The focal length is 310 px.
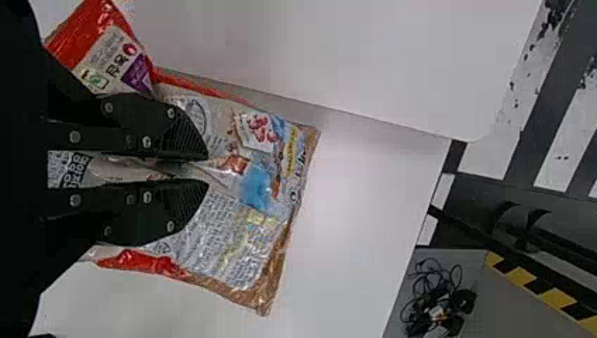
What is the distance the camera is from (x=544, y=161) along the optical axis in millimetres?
1865

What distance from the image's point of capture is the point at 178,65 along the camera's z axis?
26.7cm

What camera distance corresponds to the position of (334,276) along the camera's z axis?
48.1 cm

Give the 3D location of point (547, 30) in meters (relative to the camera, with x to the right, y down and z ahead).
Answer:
(1.215, -0.686, 1.513)

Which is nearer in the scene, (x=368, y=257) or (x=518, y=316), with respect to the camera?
(x=368, y=257)

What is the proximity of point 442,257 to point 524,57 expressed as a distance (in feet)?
3.719

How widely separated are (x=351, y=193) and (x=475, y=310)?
200.6 centimetres

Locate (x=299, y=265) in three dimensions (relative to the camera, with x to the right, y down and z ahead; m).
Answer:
(-0.006, 0.144, 0.451)

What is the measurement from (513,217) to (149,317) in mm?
2073

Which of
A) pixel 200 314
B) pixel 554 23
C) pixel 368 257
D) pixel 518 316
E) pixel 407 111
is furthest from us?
pixel 518 316

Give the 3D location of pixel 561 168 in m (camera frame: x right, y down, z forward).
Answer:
(1.672, 0.004, 1.966)

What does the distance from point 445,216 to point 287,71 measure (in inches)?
51.44

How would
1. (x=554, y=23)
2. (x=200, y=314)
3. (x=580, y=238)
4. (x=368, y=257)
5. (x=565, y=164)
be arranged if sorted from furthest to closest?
1. (x=580, y=238)
2. (x=565, y=164)
3. (x=554, y=23)
4. (x=368, y=257)
5. (x=200, y=314)

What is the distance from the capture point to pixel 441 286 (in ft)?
5.938

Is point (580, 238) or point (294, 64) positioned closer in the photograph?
point (294, 64)

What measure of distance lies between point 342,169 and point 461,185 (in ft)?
4.715

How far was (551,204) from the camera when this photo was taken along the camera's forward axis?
2.064m

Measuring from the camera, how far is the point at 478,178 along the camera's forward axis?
1658 millimetres

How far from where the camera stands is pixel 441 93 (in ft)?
1.270

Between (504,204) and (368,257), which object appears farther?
(504,204)

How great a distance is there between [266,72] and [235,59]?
3.1cm

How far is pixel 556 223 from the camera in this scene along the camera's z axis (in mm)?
2173

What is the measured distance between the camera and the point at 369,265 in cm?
50.2
